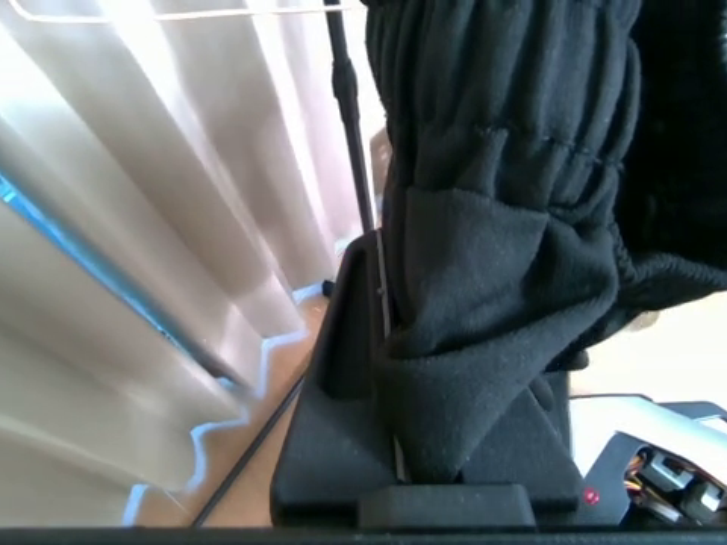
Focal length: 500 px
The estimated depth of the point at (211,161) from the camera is 79.8 centimeters.
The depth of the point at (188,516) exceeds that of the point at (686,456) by 30.2 centimeters.
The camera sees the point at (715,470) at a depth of 84.0 centimeters.
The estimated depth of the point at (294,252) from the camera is 113.2 centimeters.
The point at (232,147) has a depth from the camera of 81.2 centimeters.
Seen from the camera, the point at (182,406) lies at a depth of 107.5 centimeters.
